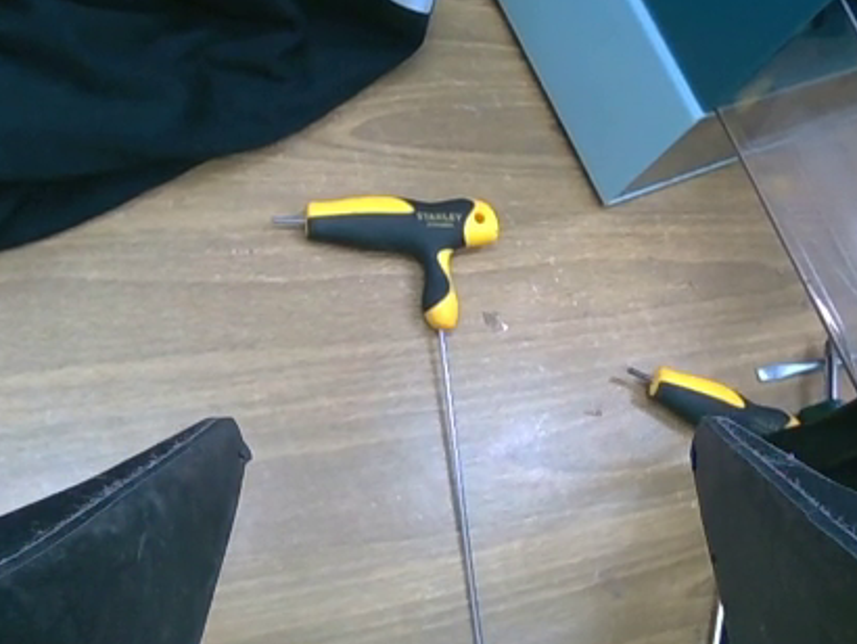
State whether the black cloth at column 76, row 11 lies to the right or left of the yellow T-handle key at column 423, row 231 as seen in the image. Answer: left
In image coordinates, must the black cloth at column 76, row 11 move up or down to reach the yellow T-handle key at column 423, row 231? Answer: down
